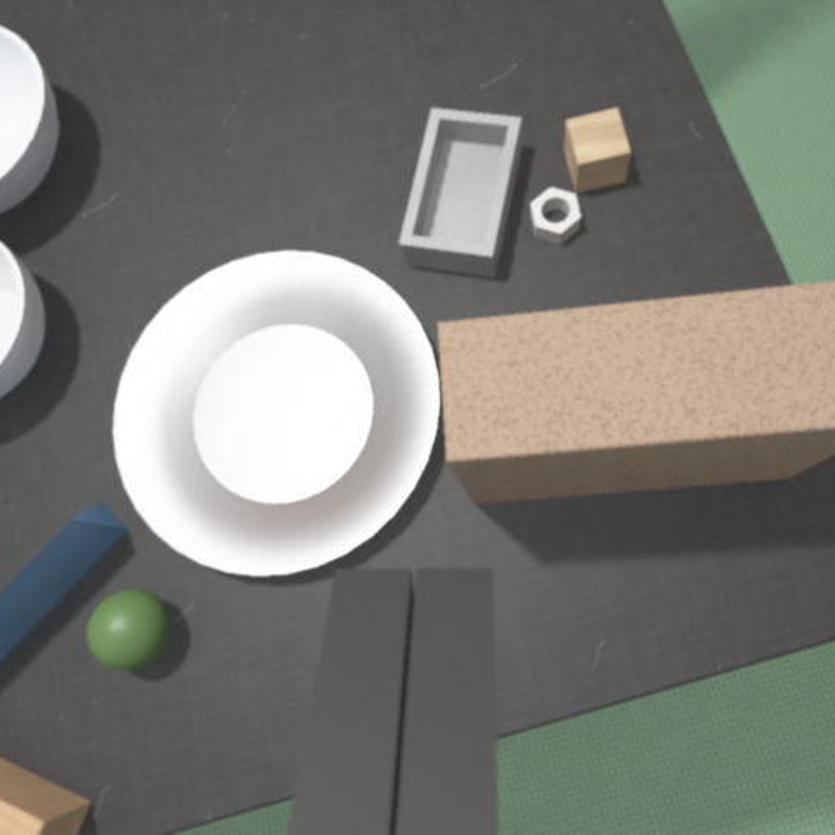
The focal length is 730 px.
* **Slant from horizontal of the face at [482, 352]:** 0 deg
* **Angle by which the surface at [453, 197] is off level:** 0 deg
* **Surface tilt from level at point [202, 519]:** 21 deg
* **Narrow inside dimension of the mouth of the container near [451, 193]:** 41 mm
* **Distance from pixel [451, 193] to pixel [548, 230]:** 65 mm
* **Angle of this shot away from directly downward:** 17 deg
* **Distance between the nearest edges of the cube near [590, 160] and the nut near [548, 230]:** 9 mm
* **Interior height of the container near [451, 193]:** 20 mm
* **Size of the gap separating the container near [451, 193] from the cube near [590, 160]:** 26 mm
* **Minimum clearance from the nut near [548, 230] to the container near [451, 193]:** 14 mm
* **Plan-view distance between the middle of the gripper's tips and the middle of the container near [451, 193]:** 232 mm
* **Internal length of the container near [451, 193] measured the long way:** 76 mm
